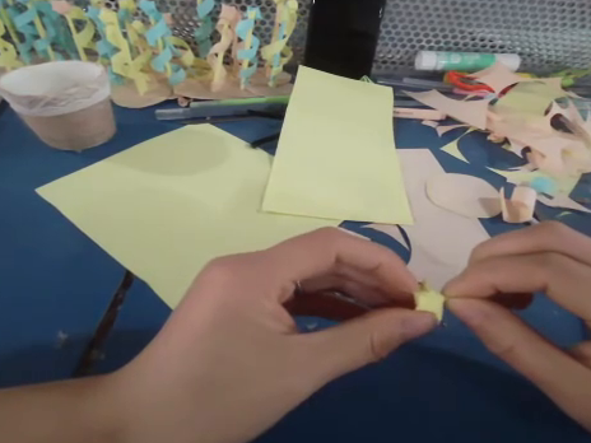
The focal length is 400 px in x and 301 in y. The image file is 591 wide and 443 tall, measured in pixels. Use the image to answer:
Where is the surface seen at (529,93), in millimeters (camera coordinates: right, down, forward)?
(246, -174, 384)

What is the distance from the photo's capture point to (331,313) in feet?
0.677

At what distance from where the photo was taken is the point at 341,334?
166mm

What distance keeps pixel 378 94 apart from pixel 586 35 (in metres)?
0.273

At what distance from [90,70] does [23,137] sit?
106 millimetres

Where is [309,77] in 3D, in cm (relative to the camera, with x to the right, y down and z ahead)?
(1.3, -18.4, 36.0)

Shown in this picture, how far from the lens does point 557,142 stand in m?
0.339

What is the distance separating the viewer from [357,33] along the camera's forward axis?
0.372 meters

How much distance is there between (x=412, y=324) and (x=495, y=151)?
0.880 feet

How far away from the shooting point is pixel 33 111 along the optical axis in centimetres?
26.7

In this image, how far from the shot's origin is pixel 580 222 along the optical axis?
302mm

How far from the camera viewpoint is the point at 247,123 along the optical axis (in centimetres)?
35.6

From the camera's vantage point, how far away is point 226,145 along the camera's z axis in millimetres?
334

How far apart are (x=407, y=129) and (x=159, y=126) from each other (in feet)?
0.769

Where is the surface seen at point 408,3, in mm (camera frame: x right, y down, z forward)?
(119, -300, 357)

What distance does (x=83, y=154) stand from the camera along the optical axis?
32.3cm
